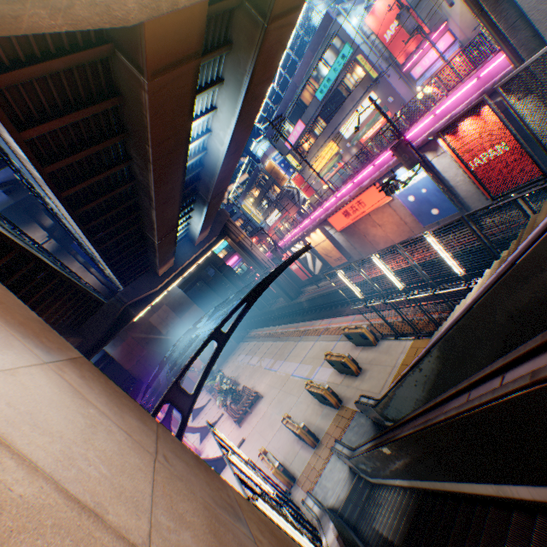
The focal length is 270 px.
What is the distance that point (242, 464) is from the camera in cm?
785

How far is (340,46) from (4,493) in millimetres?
33837

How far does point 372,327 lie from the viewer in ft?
55.3

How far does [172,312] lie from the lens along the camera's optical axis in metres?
39.7

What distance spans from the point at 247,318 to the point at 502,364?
189ft

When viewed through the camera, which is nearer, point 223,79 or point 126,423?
point 126,423

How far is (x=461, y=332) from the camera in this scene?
4523 mm

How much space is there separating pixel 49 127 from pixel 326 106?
1127 inches

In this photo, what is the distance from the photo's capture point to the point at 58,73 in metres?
7.57

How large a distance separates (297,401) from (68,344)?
15294mm

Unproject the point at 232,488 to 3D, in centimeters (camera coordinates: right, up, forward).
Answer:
(-64, -334, 425)

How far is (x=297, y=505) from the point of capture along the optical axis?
10.5m

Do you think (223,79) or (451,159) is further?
(451,159)

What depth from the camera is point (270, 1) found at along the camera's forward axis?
9.39 m

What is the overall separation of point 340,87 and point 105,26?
29125 mm

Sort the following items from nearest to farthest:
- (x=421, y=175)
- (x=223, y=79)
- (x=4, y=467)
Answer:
(x=4, y=467) < (x=223, y=79) < (x=421, y=175)

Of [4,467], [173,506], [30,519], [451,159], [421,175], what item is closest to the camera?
[30,519]

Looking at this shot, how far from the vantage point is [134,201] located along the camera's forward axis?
1548 cm

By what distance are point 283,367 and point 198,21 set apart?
21.0 meters

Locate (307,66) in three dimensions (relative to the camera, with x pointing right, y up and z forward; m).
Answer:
(3.47, 21.31, 28.12)

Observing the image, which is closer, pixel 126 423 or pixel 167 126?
pixel 126 423

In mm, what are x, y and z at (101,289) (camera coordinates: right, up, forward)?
(-25994, -2387, 41281)

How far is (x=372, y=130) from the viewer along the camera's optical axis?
28.7m
